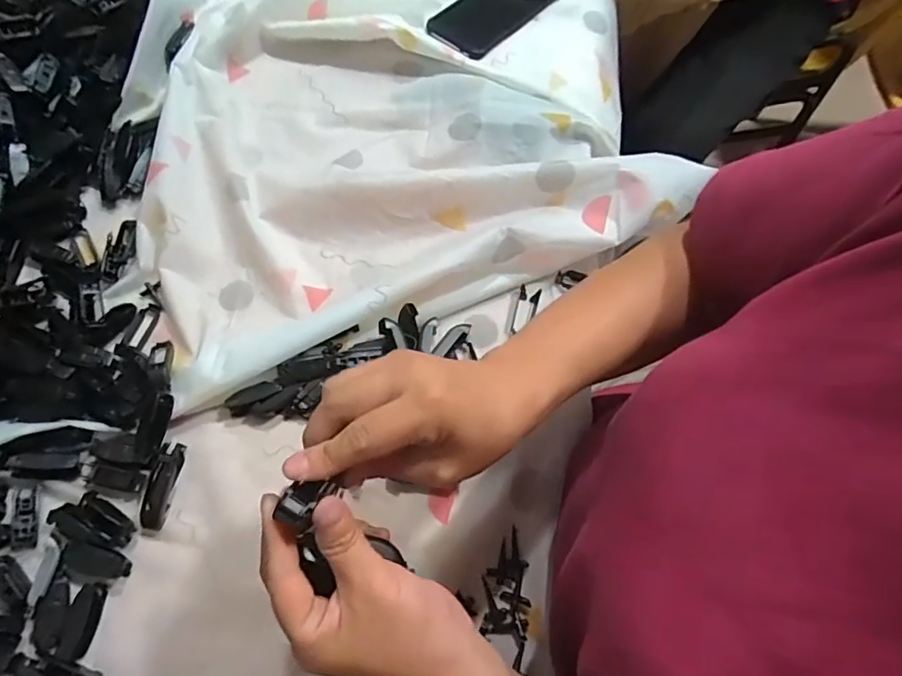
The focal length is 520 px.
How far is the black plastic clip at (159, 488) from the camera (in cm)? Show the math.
Edges: (175, 443), (147, 532)
Real size ≈ 7.3 cm
Size in pixels = √((175 − 147)² + (532 − 443)²) = 93 px
Distance = focal length × real size / size in pixels = 520 × 7.3 / 93 = 40.8 cm
